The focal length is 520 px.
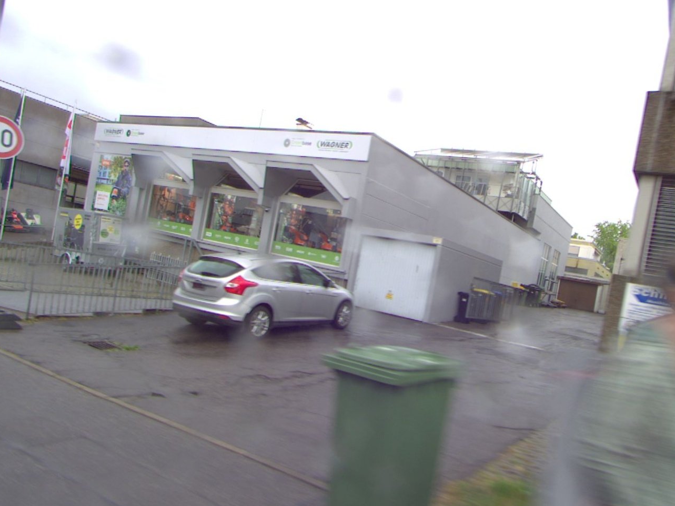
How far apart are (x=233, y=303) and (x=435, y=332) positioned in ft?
20.2

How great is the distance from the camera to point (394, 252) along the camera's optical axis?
51.7 feet

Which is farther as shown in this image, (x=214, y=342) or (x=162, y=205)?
(x=162, y=205)

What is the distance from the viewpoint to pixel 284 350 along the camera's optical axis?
8969 millimetres

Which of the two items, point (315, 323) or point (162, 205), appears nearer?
point (315, 323)

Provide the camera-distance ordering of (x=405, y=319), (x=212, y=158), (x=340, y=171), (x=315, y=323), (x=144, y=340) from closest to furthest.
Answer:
(x=144, y=340)
(x=315, y=323)
(x=405, y=319)
(x=340, y=171)
(x=212, y=158)

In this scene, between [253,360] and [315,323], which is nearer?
[253,360]

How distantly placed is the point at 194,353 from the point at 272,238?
10.6 metres

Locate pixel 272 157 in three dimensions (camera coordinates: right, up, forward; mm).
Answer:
(-2248, 3229, 18829)

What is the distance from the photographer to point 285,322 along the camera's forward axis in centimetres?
1009

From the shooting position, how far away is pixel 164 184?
22.6m

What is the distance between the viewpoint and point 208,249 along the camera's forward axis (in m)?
20.2

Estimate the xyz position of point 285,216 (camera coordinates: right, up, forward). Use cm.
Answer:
(-186, 127, 1935)

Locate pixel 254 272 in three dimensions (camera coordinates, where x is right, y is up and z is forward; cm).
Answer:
(-149, -34, 965)

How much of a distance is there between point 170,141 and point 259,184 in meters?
5.82

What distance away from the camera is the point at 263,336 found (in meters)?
9.64

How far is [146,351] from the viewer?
8.19 meters

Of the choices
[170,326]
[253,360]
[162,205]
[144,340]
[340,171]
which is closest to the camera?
[253,360]

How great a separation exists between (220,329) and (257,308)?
128cm

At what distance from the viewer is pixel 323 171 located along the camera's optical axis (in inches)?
644

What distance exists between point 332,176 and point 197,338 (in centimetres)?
852

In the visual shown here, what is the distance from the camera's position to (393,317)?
15.2 metres

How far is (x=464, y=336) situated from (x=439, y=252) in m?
2.61
